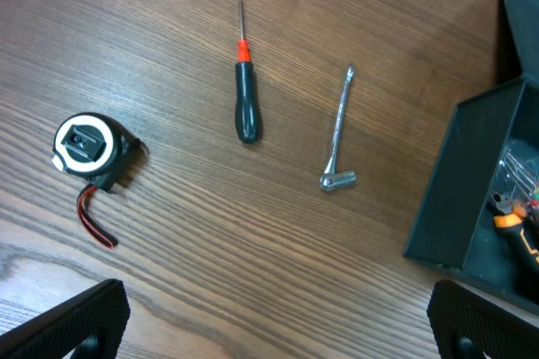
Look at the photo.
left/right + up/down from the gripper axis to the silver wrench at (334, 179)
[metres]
0.052 m to the right, then 0.065 m down
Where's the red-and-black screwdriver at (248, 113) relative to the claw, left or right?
Left
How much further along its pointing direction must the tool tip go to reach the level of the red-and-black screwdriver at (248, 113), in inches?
8.7 in
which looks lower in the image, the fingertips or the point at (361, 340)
The point at (361, 340)
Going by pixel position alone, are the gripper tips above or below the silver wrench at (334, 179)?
Below
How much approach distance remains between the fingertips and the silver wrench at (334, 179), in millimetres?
210 mm
